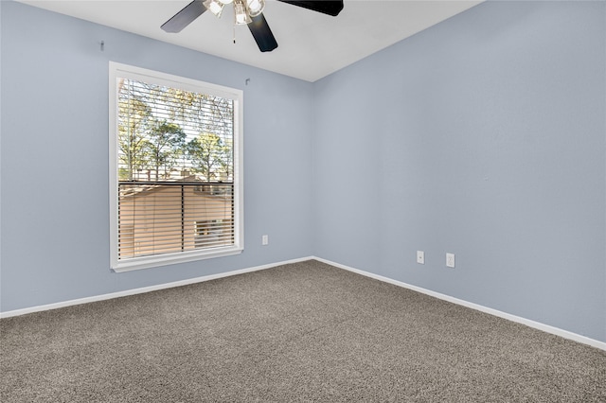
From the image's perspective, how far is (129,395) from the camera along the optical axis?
4.77ft

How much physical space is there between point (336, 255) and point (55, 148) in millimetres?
3087

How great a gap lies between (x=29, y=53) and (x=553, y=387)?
13.6 ft

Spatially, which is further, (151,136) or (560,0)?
(151,136)

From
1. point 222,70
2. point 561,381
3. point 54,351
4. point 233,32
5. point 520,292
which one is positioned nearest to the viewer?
point 561,381

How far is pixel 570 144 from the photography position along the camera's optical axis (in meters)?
2.00

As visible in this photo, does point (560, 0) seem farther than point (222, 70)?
No

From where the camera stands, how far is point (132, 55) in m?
2.89

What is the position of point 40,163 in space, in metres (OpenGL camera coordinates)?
(-2.15, 0.31, -2.49)

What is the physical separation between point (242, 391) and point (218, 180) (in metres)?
2.44

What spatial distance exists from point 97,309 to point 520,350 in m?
3.12

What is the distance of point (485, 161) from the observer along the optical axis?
244cm

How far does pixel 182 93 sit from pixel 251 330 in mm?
2501

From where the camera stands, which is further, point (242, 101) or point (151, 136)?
point (242, 101)

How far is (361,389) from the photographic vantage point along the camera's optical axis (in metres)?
1.50

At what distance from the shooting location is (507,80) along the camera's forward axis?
2.30 meters

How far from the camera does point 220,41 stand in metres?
3.06

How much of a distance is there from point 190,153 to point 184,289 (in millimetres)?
1432

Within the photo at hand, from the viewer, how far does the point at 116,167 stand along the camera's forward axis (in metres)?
2.82

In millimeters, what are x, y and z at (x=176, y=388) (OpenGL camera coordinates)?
(-631, -933, -1514)

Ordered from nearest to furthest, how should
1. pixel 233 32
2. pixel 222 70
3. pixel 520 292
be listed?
pixel 520 292 → pixel 233 32 → pixel 222 70

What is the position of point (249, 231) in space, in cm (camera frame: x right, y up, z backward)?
(-65, -36, -369)

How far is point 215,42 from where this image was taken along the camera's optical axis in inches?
121
